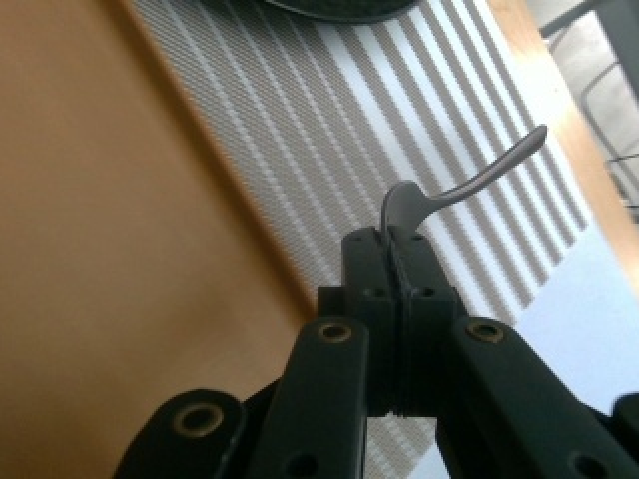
Query: what's the gap in depth from the spot at 202,76 to the spot at 500,304
A. 29 mm B. 63 mm
Result: B.
Query: Looking at this photo, what's the depth of the spot at 84,318?
A. 81 mm B. 207 mm C. 129 mm
Result: C.
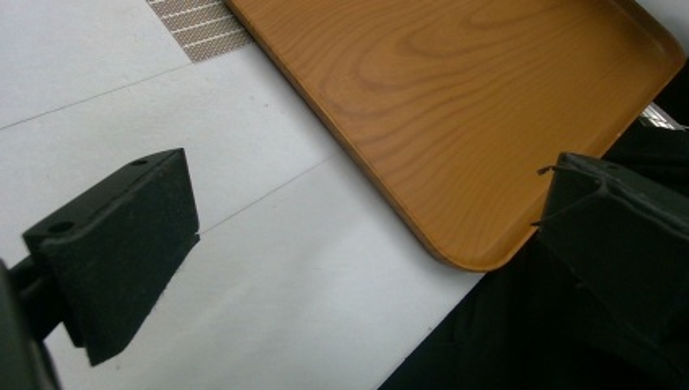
Query: what's the gap in depth from the spot at 95,147 to the spot at 483,291
A. 98 mm B. 70 mm
Result: B.
Query: Looking at this photo, what's the depth of the spot at 329,278?
A. 174 mm B. 380 mm C. 37 mm D. 80 mm
Result: A.
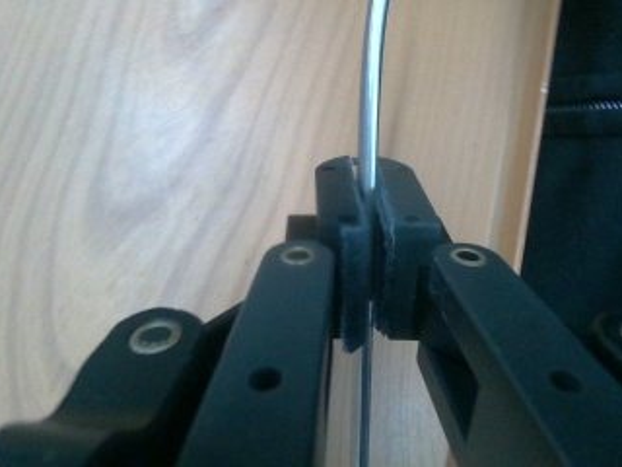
Query: what's the gap in depth from the spot at 345,331 to the spot at 512,41
A. 427 mm B. 42 mm C. 91 mm D. 198 mm
Result: C.
Query: Looking at this photo, what's the depth of the spot at 436,51?
A. 105 mm B. 171 mm
Result: B.
